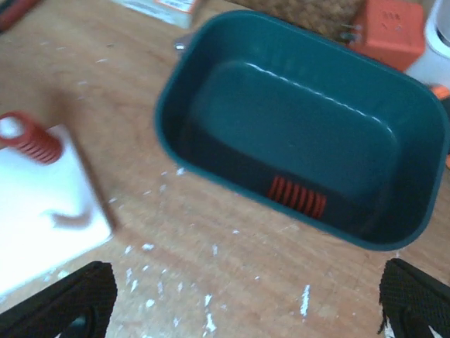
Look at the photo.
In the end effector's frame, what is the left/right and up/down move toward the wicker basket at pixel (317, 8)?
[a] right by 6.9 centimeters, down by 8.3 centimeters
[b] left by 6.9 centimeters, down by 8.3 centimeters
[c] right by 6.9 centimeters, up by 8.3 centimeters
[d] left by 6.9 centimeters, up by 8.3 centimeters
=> [c] right by 6.9 centimeters, up by 8.3 centimeters
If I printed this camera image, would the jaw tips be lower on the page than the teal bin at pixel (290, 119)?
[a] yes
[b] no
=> [a] yes
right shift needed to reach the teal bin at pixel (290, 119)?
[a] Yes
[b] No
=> [a] Yes
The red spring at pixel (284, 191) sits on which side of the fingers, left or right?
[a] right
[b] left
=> [a] right
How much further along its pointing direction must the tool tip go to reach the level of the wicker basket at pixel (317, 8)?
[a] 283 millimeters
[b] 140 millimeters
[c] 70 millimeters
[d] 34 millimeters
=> [a] 283 millimeters
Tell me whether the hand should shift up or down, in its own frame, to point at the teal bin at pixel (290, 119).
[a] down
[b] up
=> [a] down
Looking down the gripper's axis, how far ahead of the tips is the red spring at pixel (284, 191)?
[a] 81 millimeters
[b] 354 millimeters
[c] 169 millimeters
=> [c] 169 millimeters
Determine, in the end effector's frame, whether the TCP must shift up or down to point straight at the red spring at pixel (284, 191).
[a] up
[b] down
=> [b] down
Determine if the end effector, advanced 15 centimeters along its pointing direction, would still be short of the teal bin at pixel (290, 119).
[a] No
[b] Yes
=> [b] Yes
